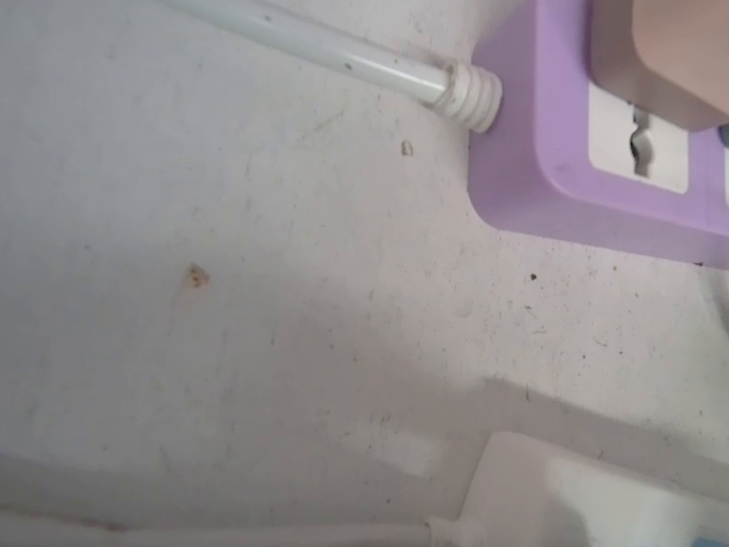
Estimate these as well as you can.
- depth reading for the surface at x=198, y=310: 10.2 centimeters
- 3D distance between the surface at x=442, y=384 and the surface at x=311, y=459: 3.3 centimeters
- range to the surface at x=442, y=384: 11.1 centimeters
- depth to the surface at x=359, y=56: 10.9 centimeters
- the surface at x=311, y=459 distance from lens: 10.3 centimeters
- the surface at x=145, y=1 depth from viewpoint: 10.6 centimeters
